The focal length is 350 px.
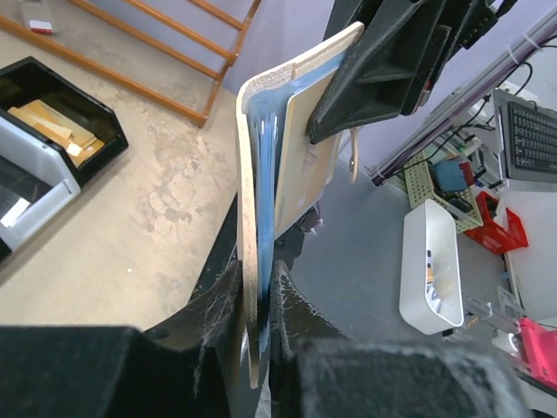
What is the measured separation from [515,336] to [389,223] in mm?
433

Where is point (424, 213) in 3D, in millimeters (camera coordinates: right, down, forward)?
(362, 12, 868)

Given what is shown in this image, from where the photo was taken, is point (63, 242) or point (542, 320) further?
point (542, 320)

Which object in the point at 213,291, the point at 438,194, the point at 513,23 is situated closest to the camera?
the point at 213,291

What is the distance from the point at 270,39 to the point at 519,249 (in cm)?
320.0

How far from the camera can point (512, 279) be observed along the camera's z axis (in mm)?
2921

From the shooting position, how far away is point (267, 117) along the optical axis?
128 millimetres

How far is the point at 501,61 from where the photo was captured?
70.9 cm

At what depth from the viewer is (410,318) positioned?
0.72 m

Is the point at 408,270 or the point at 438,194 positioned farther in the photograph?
the point at 438,194

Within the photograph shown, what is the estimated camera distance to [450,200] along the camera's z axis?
960 millimetres

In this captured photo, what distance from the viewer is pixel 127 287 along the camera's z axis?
0.50m

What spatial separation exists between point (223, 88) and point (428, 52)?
2.436ft

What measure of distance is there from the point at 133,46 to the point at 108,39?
0.05 meters

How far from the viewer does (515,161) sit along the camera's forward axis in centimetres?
65.8

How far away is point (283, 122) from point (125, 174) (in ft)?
1.71

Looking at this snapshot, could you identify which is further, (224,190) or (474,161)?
(474,161)

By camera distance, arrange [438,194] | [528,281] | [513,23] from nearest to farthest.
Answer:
[513,23], [438,194], [528,281]

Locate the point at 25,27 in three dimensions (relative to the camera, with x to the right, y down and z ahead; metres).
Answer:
(-0.464, -0.332, 0.640)

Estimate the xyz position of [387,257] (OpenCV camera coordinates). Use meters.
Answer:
(0.256, 0.114, 0.827)

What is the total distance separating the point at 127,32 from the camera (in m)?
0.77

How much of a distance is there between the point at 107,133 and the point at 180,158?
0.14 meters

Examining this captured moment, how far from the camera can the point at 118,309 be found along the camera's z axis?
1.554 feet
